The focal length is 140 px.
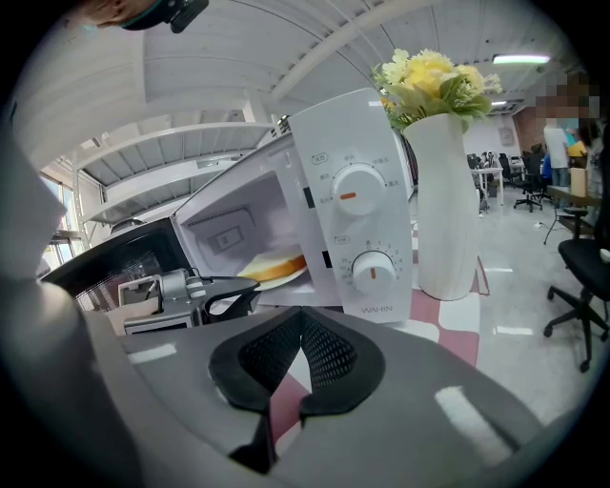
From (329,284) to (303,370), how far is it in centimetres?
11.3

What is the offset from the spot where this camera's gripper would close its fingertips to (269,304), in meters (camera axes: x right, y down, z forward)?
(-0.060, 0.072, 0.144)

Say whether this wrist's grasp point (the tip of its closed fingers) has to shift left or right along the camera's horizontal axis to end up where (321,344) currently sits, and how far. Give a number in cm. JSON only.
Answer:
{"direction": "right", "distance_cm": 1.7}

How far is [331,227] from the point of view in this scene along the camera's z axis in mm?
129

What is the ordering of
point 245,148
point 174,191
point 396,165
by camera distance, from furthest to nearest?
point 245,148 > point 174,191 > point 396,165

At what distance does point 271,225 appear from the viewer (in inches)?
20.26

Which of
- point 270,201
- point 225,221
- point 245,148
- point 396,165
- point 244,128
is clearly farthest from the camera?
point 245,148

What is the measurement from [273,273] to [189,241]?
228mm

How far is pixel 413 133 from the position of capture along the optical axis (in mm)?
121

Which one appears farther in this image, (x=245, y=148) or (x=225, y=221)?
(x=245, y=148)

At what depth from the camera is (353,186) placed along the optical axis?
9.5 cm

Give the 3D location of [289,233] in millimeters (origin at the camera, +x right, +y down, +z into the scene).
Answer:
(-56, -16, 505)

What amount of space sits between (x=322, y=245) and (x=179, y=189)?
152.3 cm

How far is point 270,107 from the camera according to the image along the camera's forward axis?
75.83 inches

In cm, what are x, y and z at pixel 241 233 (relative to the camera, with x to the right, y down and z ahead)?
(-21.9, -1.6, 47.4)

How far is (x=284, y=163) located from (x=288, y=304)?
0.215 metres

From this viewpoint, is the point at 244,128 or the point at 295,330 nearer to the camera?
the point at 295,330

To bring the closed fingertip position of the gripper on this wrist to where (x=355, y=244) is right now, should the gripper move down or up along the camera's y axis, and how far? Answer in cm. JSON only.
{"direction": "up", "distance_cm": 4.7}

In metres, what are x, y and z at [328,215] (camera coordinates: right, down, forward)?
(0.021, -0.019, 0.126)

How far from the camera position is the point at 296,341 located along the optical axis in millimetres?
95

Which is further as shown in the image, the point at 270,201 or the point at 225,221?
the point at 270,201

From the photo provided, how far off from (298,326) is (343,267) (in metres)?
0.070

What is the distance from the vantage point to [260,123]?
4.149ft

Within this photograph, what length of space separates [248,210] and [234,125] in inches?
49.18

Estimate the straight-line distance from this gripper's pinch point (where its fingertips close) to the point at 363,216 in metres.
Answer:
0.090

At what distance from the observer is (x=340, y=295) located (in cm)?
15.3

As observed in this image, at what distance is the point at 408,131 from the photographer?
4.93 inches
